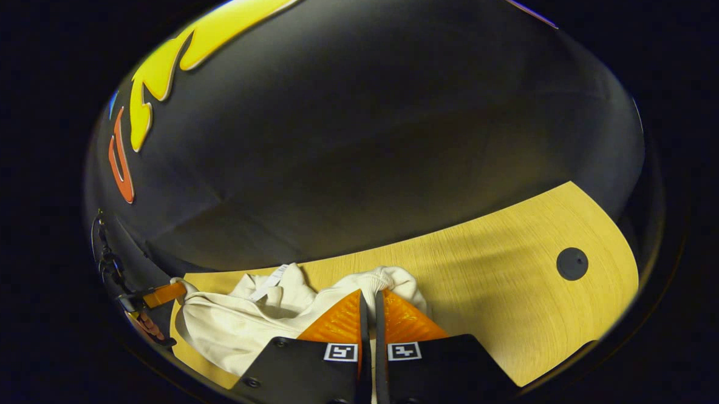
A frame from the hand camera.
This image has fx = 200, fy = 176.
- From the camera, how far is the point at x=489, y=139 in inches?
- 6.2 in or so.
- Which has the larger distance to the camera, the point at x=494, y=215 or the point at x=478, y=277?
- The point at x=494, y=215 is further away.
- For this photo, is the point at x=464, y=233 or the point at x=388, y=71 closer to the camera?
- The point at x=388, y=71 is nearer.
- Estimate depth: the point at x=300, y=208. Give it in inches.
- 9.0 in.
- Give the depth of the point at x=308, y=335 relative to the camera. Give it in inches.
- Looks like 2.9 in.
- What's the 3D distance the point at x=494, y=215 to the point at x=478, y=277 in inches?
- It comes to 4.5 in.
- If you measured straight from the point at x=300, y=208 to the point at x=308, y=335 with a ruler, what would you get in inches?
- approx 6.9 in
